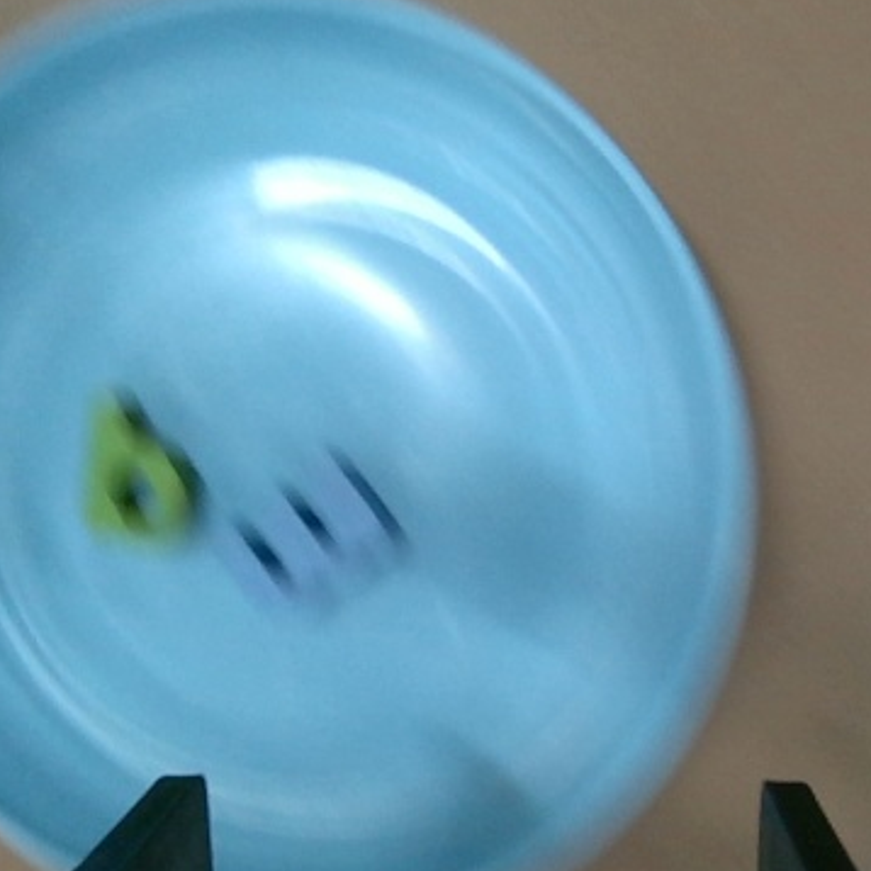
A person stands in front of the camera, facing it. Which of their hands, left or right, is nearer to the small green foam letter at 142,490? right
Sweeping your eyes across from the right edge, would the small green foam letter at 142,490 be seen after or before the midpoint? after
